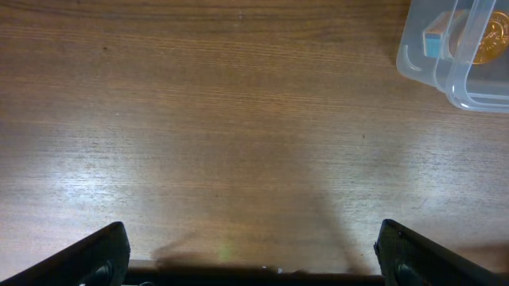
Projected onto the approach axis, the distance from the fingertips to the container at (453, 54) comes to 10.3 centimeters.
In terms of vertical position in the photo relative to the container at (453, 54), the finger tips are further down.
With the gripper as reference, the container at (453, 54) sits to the right.
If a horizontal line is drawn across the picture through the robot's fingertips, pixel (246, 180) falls above it.
